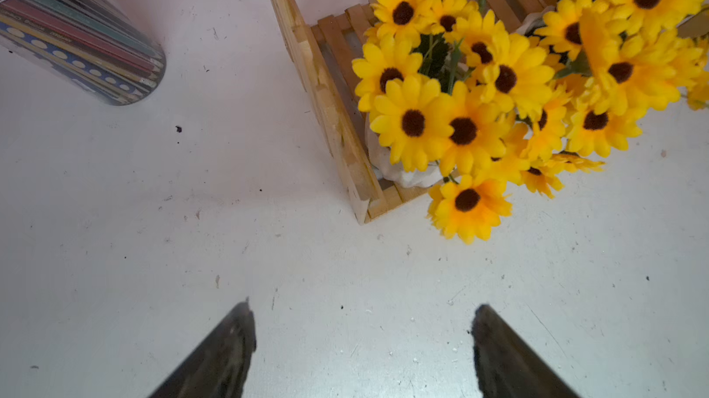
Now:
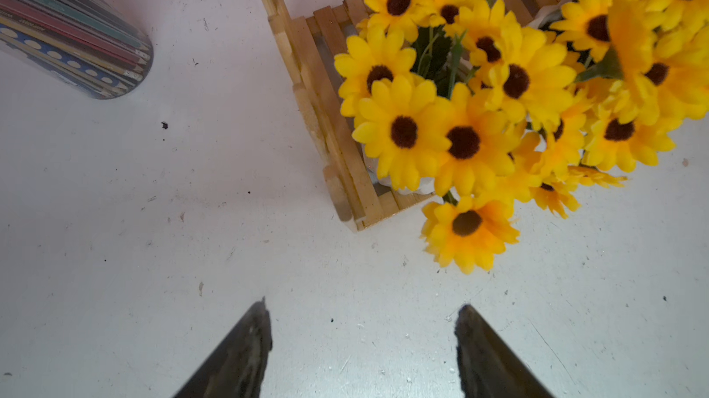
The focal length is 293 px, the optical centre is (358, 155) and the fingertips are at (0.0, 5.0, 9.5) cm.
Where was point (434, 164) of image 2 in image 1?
[439, 148]
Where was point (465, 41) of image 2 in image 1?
[462, 46]
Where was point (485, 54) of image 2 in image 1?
[479, 56]
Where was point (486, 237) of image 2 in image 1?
[484, 212]
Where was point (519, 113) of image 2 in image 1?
[509, 105]
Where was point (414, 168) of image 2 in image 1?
[423, 152]
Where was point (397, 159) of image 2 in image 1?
[408, 145]
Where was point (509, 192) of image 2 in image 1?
[502, 175]
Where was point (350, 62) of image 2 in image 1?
[366, 65]
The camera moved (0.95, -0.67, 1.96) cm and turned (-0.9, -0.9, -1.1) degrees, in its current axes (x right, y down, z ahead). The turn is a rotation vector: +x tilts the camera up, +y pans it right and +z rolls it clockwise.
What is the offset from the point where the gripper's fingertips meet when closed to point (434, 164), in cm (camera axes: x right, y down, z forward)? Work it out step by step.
Same point in image 1: (439, 148)
Lens distortion: small
Without the rotation = (439, 148) rotated by (0.9, 0.9, 1.1) degrees = (444, 145)
Shift in y = 145 - 164 = -19 px
Pixels from centre = 145 - 155 = -10 px
Depth = (focal length * move down - pixels from centre * move ahead) / shift = (293 * (-0.67) - (-10) * 1.96) / (-19) = (-196.31 - (-19.6)) / (-19) = -176.71 / (-19) = 9.3 cm
Right of the camera = (x - centre x) * depth / focal length = (434 - 358) * 9.3 / 293 = 2.4 cm
Down from the camera = (y - centre y) * depth / focal length = (164 - 155) * 9.3 / 293 = 0.3 cm
Offset = (right, down, depth) - fingertips = (2.4, 0.3, 9.3) - (0.0, 5.0, 9.5) = (2.4, -4.7, -0.2) cm
Between the fingers? no
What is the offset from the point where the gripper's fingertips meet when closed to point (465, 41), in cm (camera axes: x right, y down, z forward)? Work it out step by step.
Same point in image 1: (462, 46)
Lens distortion: small
Without the rotation = (462, 46) rotated by (0.9, 0.9, 1.1) degrees = (470, 42)
Shift in x = 470 - 465 = 5 px, too small to triangulate
Depth by eye ~ 11.5 cm
Right of the camera ~ 4.2 cm
Down from the camera ~ -4.2 cm
Offset = (right, down, depth) - fingertips = (4.2, -4.2, 11.5) - (0.0, 5.0, 9.5) = (4.2, -9.2, 2.0) cm
Between the fingers? no
